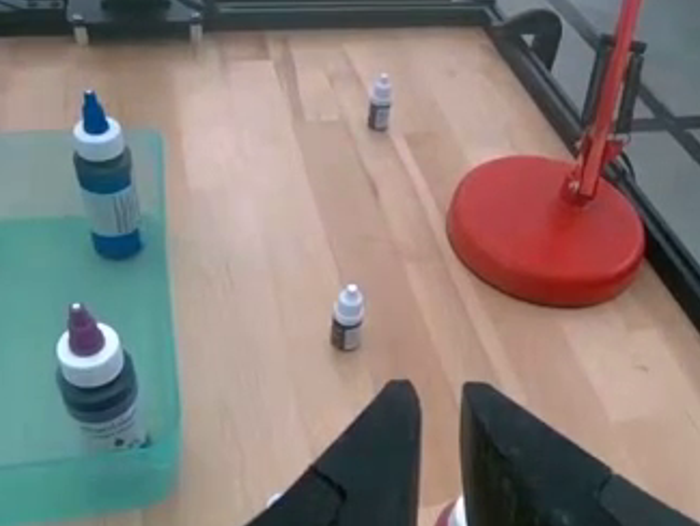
point x=70, y=479 camera depth ... 32.0cm
point x=110, y=279 camera depth ... 46.9cm
point x=627, y=63 camera depth ... 48.6cm
point x=477, y=54 camera depth ... 74.7cm
point x=186, y=434 camera depth ... 39.0cm
